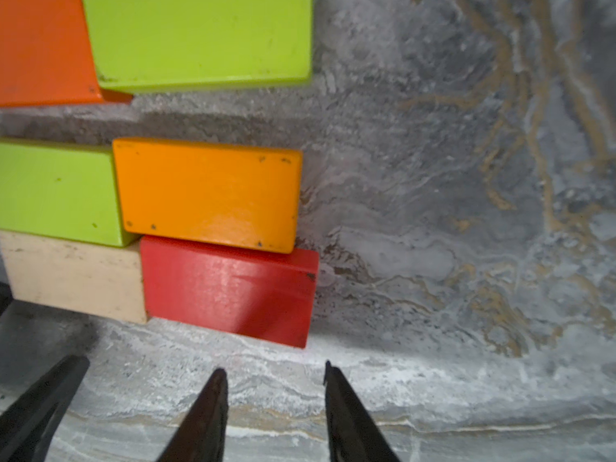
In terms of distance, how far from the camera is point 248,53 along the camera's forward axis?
0.223 ft

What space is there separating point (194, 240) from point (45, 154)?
0.054m

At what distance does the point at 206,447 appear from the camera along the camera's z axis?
64mm

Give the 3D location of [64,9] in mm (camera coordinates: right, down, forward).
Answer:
(-66, -56, 66)

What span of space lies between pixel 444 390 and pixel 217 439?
0.297 ft

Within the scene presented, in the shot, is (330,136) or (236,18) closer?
(236,18)

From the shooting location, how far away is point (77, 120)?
0.089 m

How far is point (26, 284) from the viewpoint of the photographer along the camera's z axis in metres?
0.096

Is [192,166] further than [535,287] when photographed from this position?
No

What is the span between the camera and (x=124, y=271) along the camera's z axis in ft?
0.298

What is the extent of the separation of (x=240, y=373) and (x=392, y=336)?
0.220 ft

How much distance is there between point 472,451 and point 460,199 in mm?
104

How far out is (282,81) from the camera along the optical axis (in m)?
0.072

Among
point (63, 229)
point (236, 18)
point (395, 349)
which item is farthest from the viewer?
point (395, 349)

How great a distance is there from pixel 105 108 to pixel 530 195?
0.140 metres

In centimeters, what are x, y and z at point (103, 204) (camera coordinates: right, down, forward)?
(-6.7, -0.8, 8.2)

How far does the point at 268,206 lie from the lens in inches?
3.09

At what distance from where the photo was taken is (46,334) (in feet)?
0.398

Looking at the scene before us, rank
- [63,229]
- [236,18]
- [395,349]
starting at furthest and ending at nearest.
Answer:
[395,349]
[63,229]
[236,18]

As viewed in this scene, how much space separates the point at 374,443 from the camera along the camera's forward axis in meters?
0.069

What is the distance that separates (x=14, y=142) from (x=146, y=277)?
0.059 metres

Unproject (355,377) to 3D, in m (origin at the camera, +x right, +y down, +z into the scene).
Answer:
(0.019, 0.057, 0.116)

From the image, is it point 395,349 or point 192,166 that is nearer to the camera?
point 192,166
